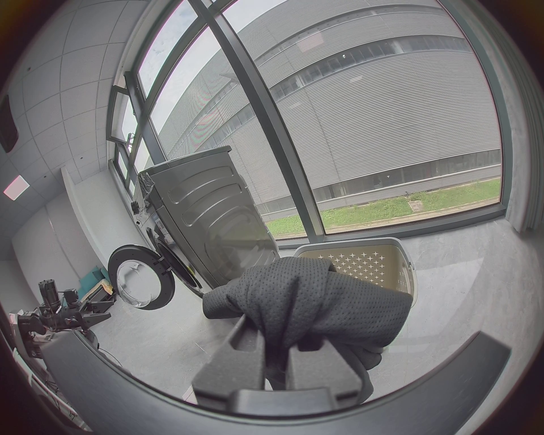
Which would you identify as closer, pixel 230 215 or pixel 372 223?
pixel 230 215

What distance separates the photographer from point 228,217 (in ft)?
1.849

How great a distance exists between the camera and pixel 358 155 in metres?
0.729

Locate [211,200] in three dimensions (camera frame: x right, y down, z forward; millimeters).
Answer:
(-224, -62, 516)

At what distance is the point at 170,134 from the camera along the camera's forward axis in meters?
1.274

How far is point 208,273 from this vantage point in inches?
17.99

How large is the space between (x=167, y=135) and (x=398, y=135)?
2.065 m

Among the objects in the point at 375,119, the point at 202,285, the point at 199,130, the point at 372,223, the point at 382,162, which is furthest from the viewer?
the point at 199,130

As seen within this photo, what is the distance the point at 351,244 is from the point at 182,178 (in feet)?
1.993

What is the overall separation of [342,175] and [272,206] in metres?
0.569

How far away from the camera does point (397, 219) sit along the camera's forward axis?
0.788 metres

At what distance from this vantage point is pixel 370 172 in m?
0.745

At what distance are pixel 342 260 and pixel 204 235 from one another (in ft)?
1.644

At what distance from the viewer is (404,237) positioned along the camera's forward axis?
730 millimetres

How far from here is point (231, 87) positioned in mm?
771

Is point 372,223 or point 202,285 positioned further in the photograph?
point 372,223

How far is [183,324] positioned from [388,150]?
1757 mm

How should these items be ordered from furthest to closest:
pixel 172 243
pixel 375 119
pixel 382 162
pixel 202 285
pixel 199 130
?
pixel 199 130, pixel 382 162, pixel 375 119, pixel 202 285, pixel 172 243

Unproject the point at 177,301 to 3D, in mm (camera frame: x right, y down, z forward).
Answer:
(-888, 794, 1110)

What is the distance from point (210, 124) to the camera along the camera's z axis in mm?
1010

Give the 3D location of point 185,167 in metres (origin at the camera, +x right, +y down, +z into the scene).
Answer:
(-0.297, -0.168, 0.440)

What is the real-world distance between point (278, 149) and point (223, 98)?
612mm

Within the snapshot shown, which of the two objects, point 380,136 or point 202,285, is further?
point 380,136
